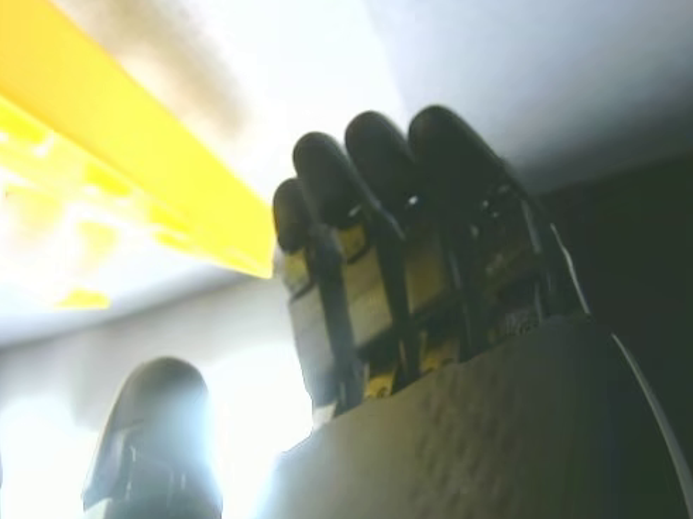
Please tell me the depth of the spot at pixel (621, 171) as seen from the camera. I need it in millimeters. 361 millimeters
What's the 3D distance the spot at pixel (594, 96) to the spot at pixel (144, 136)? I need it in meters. 0.240 meters
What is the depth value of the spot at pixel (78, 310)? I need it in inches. 17.0 inches
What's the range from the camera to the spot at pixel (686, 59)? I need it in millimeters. 251 millimeters
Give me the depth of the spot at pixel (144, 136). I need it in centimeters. 17.4 centimeters
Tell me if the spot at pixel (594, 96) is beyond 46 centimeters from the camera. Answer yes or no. no
